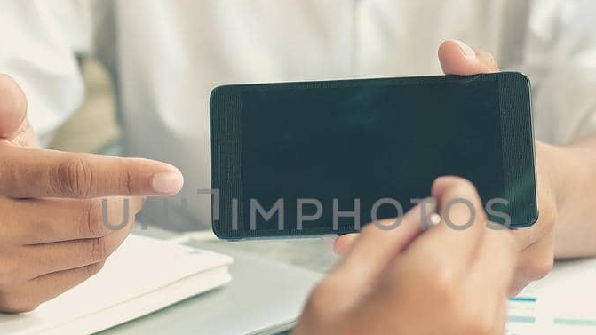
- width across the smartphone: 6.1 cm.
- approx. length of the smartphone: 14.0 cm.
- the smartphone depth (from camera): 98.1 cm.
